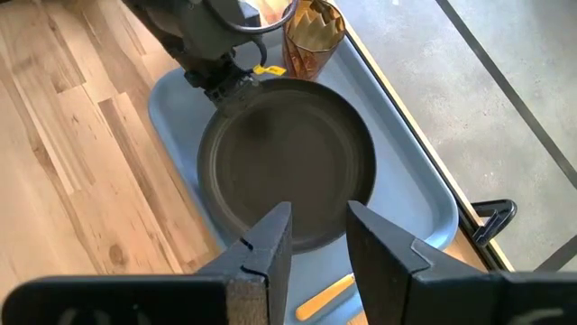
> In the picture, would the slim pale orange handle seen at <321, 299> be moved right or left to get to the tray seen at <411, 199>?
right
> Moving the slim pale orange handle seen at <321, 299> toward the tray seen at <411, 199>: up or down, as seen in the picture?
up
